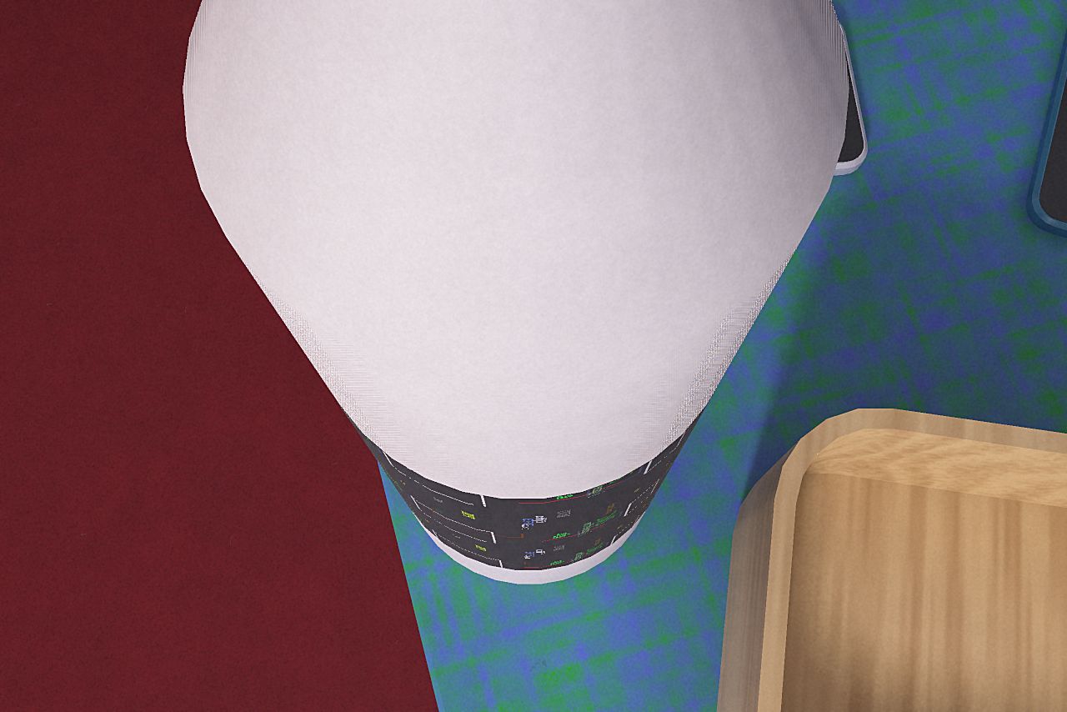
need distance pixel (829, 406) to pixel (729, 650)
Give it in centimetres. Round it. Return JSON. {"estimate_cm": 9}
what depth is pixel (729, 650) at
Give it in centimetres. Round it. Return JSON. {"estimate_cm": 32}
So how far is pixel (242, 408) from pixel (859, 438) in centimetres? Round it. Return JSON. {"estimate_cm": 108}
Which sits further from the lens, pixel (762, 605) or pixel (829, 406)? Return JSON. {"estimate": "pixel (829, 406)"}
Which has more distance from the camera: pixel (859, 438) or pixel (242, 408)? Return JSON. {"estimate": "pixel (242, 408)"}
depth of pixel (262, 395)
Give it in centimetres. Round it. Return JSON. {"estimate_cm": 128}
